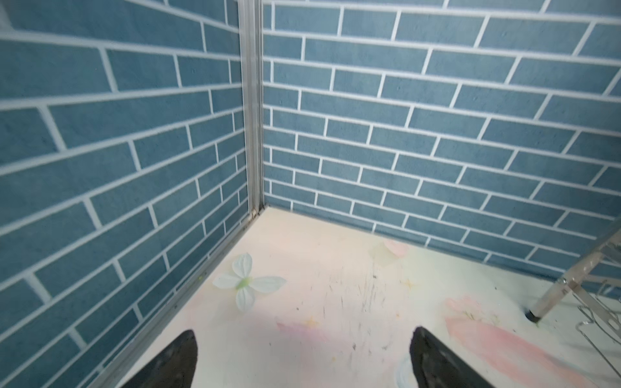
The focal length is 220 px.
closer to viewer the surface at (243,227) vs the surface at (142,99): the surface at (142,99)
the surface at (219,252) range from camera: 0.42 meters
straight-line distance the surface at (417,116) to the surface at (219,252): 0.43 meters
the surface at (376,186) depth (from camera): 0.47 meters
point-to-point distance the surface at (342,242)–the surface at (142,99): 0.40 meters
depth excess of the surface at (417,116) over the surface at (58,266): 0.15 meters
